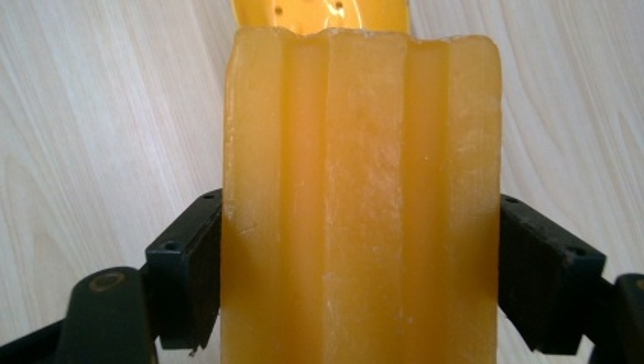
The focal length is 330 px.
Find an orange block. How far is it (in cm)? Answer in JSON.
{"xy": [363, 197], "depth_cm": 7.6}
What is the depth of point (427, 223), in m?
0.077
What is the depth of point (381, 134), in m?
0.076
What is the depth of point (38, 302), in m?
0.180
